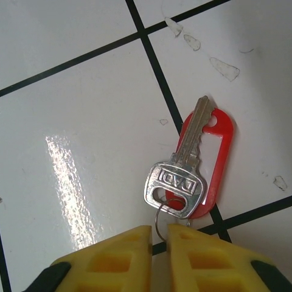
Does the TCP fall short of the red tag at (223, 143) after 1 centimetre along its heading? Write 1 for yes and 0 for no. 1
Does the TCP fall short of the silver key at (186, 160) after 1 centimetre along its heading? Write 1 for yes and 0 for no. 1
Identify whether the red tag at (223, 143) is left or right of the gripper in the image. Right, no doubt.
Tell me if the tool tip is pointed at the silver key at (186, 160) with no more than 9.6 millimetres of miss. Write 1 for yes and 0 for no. 0
